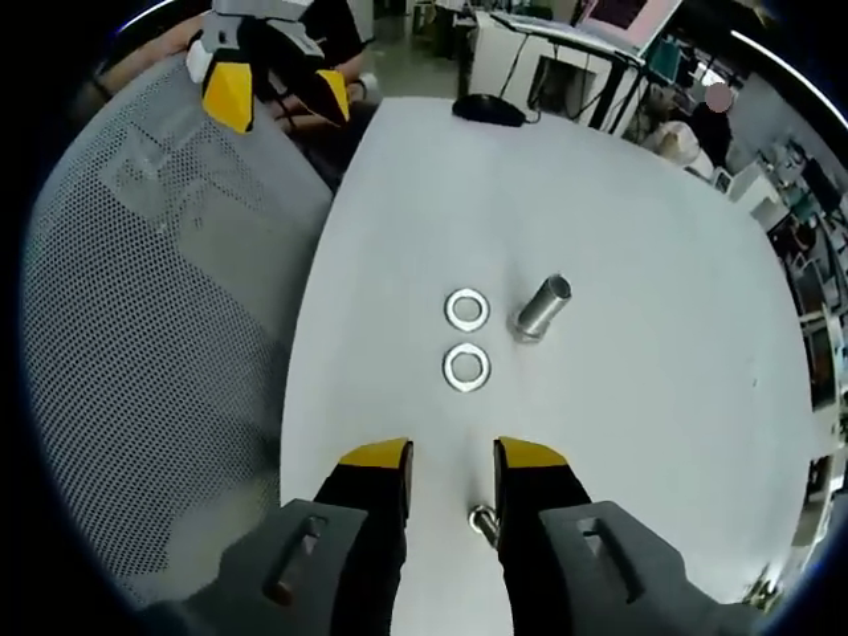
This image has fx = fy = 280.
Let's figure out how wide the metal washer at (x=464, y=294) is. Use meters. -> About 0.034 m
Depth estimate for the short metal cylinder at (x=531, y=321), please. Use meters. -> About 0.191 m
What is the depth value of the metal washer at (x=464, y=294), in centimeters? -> About 22.7 cm
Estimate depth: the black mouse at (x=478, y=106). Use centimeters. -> About 32.7 cm
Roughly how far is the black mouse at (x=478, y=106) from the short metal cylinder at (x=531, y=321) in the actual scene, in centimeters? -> About 34.2 cm
